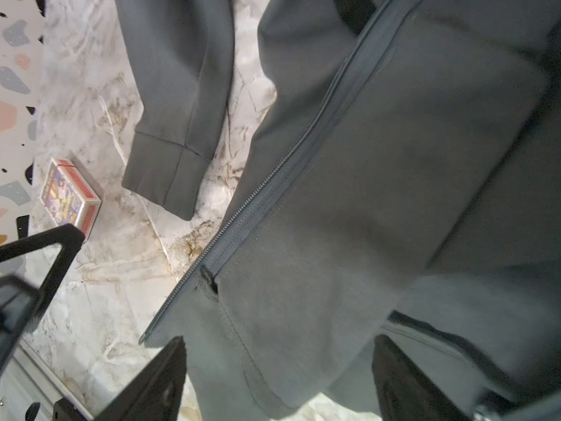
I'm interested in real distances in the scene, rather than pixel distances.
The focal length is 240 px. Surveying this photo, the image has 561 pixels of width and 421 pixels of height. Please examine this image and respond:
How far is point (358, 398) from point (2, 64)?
58.8cm

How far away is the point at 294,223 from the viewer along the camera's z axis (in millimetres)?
154

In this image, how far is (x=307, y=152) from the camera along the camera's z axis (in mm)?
150

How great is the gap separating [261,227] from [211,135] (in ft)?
0.300

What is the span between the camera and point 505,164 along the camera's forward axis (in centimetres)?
11.3

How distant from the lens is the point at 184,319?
0.163m

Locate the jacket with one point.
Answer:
(388, 164)

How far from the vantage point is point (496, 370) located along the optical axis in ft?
0.412

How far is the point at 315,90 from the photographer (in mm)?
141

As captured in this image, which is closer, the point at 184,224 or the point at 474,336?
the point at 474,336

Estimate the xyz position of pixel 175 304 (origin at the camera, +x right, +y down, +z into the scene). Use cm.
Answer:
(-7.0, 5.9, 16.2)

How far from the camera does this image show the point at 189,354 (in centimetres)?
16.5

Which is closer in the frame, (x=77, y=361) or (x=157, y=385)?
(x=157, y=385)

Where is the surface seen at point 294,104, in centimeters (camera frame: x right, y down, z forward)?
(0.9, -5.9, 14.5)

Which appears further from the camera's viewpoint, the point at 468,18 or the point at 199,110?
the point at 199,110

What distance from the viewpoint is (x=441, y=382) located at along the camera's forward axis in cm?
13.7

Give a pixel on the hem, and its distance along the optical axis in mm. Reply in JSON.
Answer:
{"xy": [179, 318], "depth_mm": 164}

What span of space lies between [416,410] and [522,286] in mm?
100

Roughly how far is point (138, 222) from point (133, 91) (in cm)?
12.9
